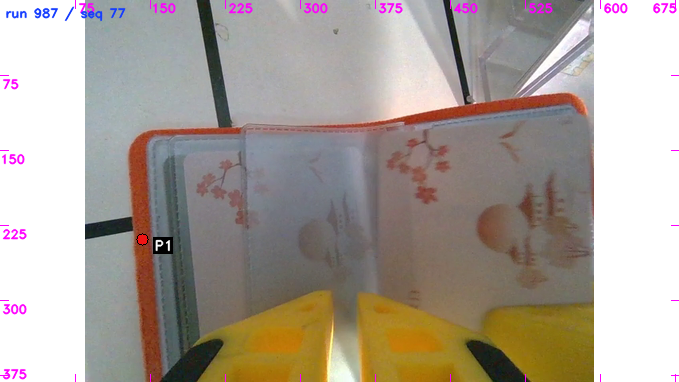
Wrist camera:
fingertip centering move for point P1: Left: 5.5 centimetres, up: 2.2 centimetres
